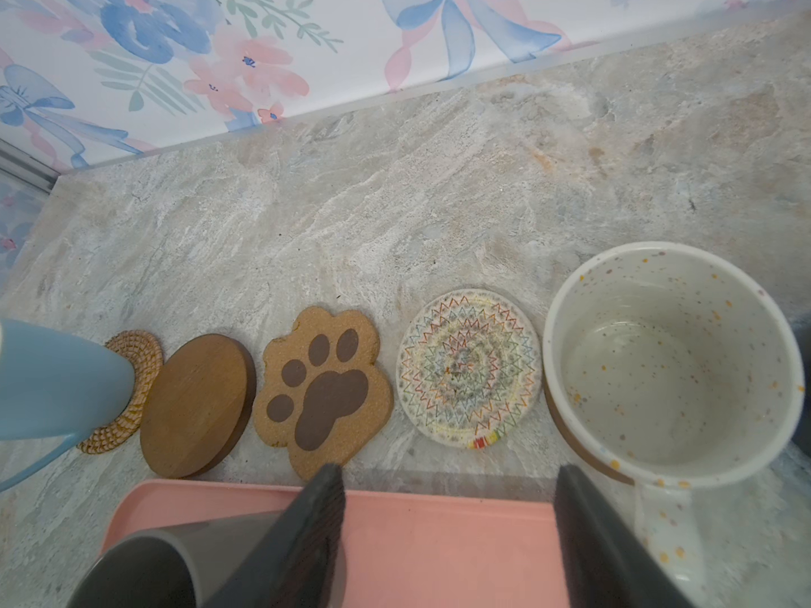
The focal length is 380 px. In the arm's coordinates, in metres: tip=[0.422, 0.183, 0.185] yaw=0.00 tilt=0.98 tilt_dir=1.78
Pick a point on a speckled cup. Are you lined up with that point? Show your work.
Speckled cup: at (668, 364)
Going straight down, the gripper lands at: (524, 481)
Error right in the image ≈ 0.093 m
Error up in the image ≈ 0.057 m
Image right, in the arm's axes = (cos(yaw), sin(yaw)) = (cos(0.00), sin(0.00)) = (1.000, 0.000)
Image up, in the arm's axes = (-sin(yaw), cos(yaw)) = (0.000, 1.000)
Move = error right × image right + error up × image up = 0.093 × (1.000, 0.000) + 0.057 × (0.000, 1.000) = (0.093, 0.057) m
Goal = tip + move = (0.422, 0.183) + (0.093, 0.057) = (0.515, 0.240) m
Length of the move = √(0.093² + 0.057²) = 0.109 m
Lined up (within 0.02 m)? 0.109 ≥ 0.02, so no
